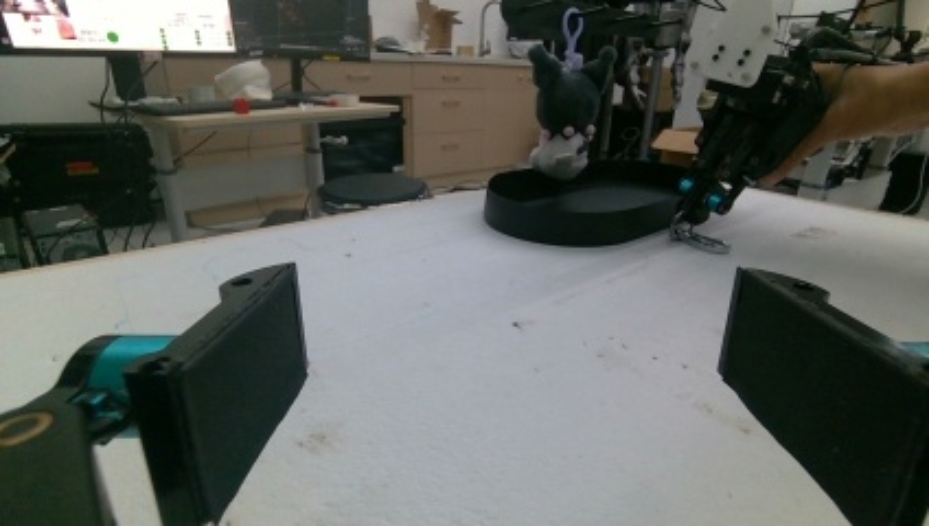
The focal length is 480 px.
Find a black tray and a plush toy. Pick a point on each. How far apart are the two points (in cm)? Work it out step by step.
Black tray: pixel (537, 213), depth ≈ 39.1 cm
Plush toy: pixel (568, 86), depth ≈ 45.0 cm
Gap across the image ≈ 13.3 cm
Depth gap = 45.0 − 39.1 = 5.9 cm
Straight-line distance = √(gap across the image² + depth gap²) = √(13.3² + 5.9²) = 14.5 cm
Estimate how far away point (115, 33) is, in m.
1.32
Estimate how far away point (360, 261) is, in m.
0.35
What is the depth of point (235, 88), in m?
1.63
